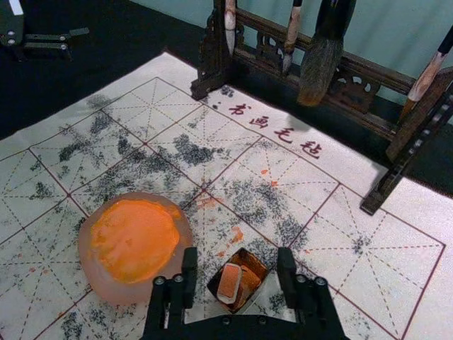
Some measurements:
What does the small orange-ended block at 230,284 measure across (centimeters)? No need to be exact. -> Approximately 1 cm
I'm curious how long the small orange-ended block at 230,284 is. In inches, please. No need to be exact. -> Approximately 1 in
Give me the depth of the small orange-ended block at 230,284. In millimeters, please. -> Approximately 164 mm
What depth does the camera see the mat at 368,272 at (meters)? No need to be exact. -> Approximately 0.23 m
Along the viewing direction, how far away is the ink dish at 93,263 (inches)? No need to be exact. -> Approximately 9 in
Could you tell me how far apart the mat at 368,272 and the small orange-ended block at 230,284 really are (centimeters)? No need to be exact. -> Approximately 13 cm
